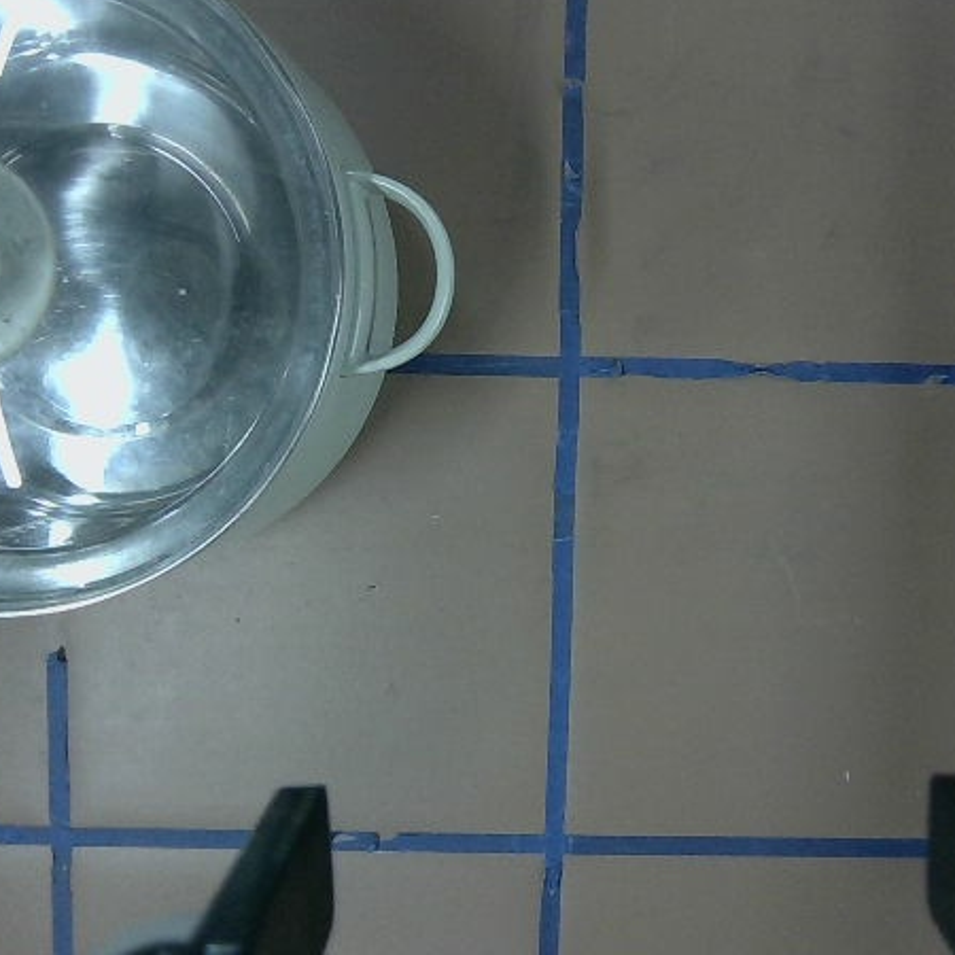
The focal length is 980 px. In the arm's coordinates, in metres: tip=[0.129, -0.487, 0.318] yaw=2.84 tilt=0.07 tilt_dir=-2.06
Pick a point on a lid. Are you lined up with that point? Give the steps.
Lid: at (105, 255)
Going straight down, the gripper lands at: (569, 550)
Error right in the image: about -0.177 m
Error up in the image: about 0.129 m
Image right, in the arm's axes = (cos(yaw), sin(yaw)) = (cos(2.84), sin(2.84)) = (-0.955, 0.297)
Image up, in the arm's axes = (-sin(yaw), cos(yaw)) = (-0.297, -0.955)
Move = error right * image right + error up * image up = -0.177 * (-0.955, 0.297) + 0.129 * (-0.297, -0.955) = (0.131, -0.176) m
New position = tip + move = (0.129, -0.487) + (0.131, -0.176) = (0.260, -0.663) m
Distance to move = sqrt(0.131^2 + (-0.176)^2) = 0.219 m
Lined up (within 0.02 m)? 0.219 >= 0.02, so no
